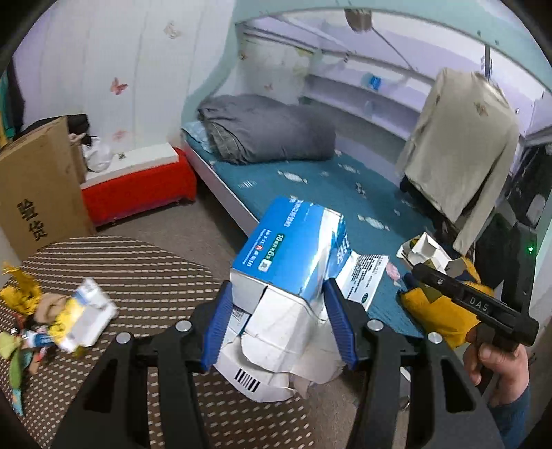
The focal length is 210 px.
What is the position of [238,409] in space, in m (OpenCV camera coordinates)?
(-0.040, 0.182, 0.155)

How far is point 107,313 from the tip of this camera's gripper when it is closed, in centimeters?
21.5

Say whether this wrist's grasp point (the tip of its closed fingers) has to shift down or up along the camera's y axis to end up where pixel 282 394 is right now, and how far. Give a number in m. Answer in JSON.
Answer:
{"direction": "down", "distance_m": 0.058}

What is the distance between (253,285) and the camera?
10.8cm

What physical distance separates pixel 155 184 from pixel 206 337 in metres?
1.373

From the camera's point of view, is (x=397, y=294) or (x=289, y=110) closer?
(x=397, y=294)

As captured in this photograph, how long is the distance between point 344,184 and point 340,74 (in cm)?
112.6

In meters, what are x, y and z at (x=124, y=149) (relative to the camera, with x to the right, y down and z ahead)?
(-1.105, -0.578, 1.145)

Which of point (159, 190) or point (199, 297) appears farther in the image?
point (159, 190)

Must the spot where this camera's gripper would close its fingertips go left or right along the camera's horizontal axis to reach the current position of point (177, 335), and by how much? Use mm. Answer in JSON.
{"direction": "left", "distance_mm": 37}

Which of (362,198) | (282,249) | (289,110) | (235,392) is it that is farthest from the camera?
(289,110)

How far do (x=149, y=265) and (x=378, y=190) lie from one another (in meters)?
1.385

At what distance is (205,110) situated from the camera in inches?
48.56

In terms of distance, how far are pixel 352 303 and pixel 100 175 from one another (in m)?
1.406

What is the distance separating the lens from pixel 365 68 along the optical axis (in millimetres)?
1255

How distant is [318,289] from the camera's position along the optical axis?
108mm

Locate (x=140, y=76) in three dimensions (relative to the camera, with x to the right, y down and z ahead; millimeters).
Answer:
(-901, -1004, 886)

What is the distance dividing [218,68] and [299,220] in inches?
64.92

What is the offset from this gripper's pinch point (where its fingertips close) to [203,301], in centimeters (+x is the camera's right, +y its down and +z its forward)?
(-9.3, 5.4, 11.4)

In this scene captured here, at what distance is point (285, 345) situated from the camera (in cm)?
9.6

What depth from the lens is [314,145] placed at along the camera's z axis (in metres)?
1.332

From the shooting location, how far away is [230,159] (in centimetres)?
109.4

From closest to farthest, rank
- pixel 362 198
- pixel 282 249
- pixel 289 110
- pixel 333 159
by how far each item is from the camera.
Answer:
pixel 282 249, pixel 362 198, pixel 289 110, pixel 333 159

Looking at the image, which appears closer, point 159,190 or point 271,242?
point 271,242

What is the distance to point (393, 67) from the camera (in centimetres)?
108.5

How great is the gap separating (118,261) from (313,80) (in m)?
2.140

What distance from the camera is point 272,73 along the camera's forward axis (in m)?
1.458
